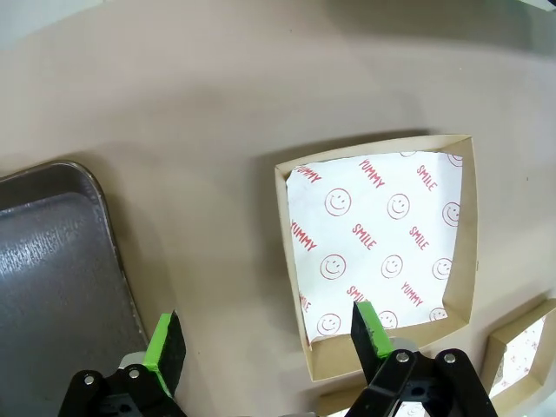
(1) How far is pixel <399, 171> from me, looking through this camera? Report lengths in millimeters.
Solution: 199
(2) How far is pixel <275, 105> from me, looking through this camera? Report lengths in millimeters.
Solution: 185
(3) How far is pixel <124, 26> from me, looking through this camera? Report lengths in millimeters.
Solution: 161
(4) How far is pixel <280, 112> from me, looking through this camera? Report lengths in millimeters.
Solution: 186
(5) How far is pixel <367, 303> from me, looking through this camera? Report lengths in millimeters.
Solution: 128
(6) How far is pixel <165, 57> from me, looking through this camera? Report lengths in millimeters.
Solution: 170
